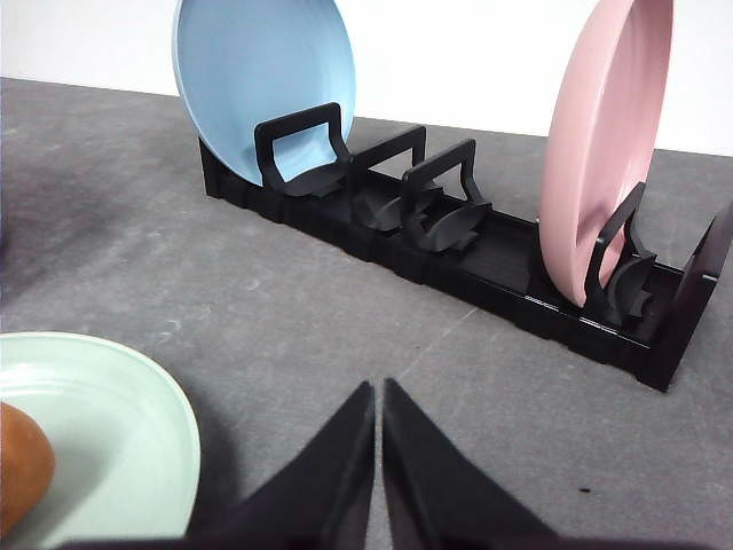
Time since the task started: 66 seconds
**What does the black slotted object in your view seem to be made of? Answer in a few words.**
Black plastic

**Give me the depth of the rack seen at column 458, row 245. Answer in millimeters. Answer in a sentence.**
It's about 412 mm away.

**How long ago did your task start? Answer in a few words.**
66 seconds ago

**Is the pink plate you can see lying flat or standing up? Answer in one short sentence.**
The pink plate is standing up.

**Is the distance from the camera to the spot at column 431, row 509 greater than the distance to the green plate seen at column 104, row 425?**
no

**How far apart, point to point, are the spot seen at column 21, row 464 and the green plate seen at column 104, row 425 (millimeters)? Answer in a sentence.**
They're about 57 mm apart.

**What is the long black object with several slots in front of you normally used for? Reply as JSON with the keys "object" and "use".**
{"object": "dish rack", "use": "holding dishes upright for drying or storage"}

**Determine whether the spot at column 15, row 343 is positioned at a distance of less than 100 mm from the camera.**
no

